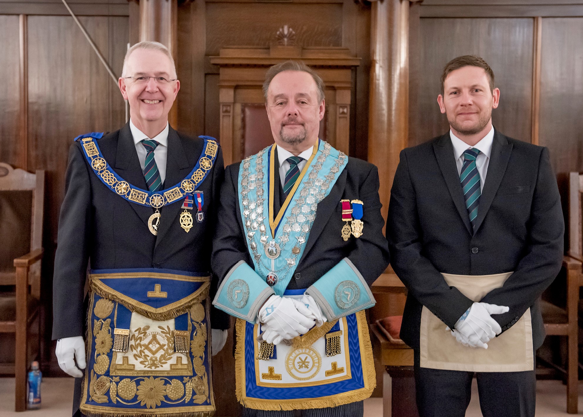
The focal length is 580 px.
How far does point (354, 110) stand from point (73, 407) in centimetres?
273

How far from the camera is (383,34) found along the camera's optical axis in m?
3.72

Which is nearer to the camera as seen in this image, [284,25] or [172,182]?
[172,182]

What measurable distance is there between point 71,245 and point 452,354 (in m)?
1.25

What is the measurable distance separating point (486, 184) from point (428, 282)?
37 cm

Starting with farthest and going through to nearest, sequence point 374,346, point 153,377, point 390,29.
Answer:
point 390,29, point 374,346, point 153,377

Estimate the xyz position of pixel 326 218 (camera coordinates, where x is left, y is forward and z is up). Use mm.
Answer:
(-110, 1817, -30)

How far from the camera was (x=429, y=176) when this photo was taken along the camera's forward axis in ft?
6.43

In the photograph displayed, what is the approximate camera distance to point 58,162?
13.0ft

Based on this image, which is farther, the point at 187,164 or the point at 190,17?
the point at 190,17

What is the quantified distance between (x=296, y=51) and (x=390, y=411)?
2.36m

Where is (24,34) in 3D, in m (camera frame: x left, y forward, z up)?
(1.78, 3.87, 1.16)

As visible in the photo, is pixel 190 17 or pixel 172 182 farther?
pixel 190 17

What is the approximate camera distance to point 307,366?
1.75 meters

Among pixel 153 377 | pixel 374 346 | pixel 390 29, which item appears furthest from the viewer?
pixel 390 29

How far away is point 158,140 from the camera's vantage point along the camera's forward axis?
1914mm

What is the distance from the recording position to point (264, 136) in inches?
152

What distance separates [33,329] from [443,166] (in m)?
3.02

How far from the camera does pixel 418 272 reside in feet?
6.14

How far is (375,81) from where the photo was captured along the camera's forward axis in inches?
147

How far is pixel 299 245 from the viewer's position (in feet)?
5.90

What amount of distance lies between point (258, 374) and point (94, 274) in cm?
60

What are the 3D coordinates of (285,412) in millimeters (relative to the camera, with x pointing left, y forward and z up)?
(19, 1739, -613)
